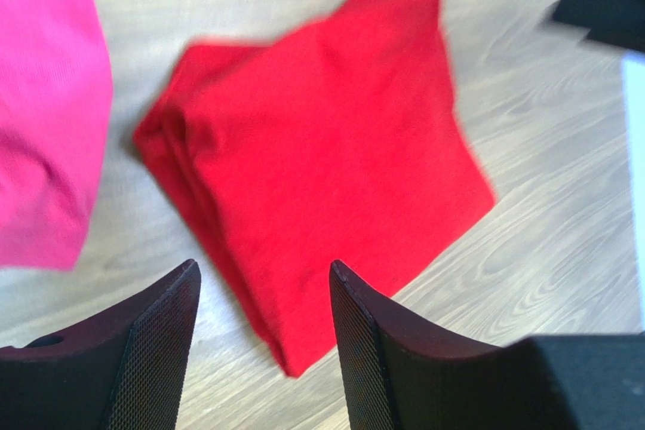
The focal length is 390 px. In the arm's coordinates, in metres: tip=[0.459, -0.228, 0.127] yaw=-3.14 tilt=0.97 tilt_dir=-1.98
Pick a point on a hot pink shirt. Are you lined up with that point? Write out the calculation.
Hot pink shirt: pixel (2, 134)
Going straight down, the gripper lands at: (185, 249)
Gap right in the image ≈ -0.083 m
Gap up in the image ≈ 0.044 m
Image right, in the arm's axes = (cos(yaw), sin(yaw)) = (cos(-3.14), sin(-3.14)) = (-1.000, -0.002)
Image up, in the arm's axes = (-sin(yaw), cos(yaw)) = (0.002, -1.000)
Move = gap right × image right + gap up × image up = -0.083 × (-1.000, -0.002) + 0.044 × (0.002, -1.000) = (0.083, -0.044) m
New position = tip + move = (0.459, -0.228) + (0.083, -0.044) = (0.542, -0.272) m
Distance to move = √(0.083² + (-0.044)²) = 0.094 m
Lined up (within 0.02 m)? 0.094 ≥ 0.02, so no
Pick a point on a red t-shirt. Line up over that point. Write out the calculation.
Red t-shirt: pixel (316, 170)
Going straight down, the gripper lands at: (185, 249)
Gap right in the image ≈ 0.080 m
Gap up in the image ≈ 0.051 m
Image right, in the arm's axes = (cos(yaw), sin(yaw)) = (cos(-3.14), sin(-3.14)) = (-1.000, -0.002)
Image up, in the arm's axes = (-sin(yaw), cos(yaw)) = (0.002, -1.000)
Move = gap right × image right + gap up × image up = 0.080 × (-1.000, -0.002) + 0.051 × (0.002, -1.000) = (-0.080, -0.051) m
New position = tip + move = (0.459, -0.228) + (-0.080, -0.051) = (0.379, -0.279) m
Distance to move = √((-0.080)² + (-0.051)²) = 0.095 m
Lined up before moving (within 0.02 m)? 0.095 ≥ 0.02, so no
